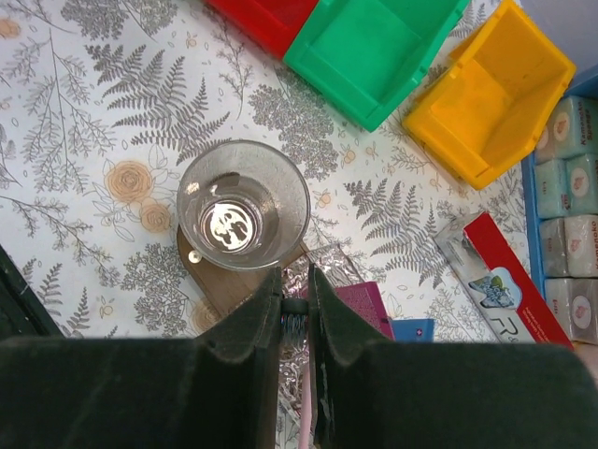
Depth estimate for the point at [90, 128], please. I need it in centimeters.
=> 33.5 centimeters
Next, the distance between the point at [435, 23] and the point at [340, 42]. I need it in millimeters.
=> 111 millimeters
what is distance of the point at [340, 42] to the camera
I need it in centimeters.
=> 42.2 centimeters
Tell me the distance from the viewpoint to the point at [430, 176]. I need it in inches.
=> 17.1 inches
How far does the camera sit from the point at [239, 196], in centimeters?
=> 29.4 centimeters
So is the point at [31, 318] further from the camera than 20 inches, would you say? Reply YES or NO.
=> NO
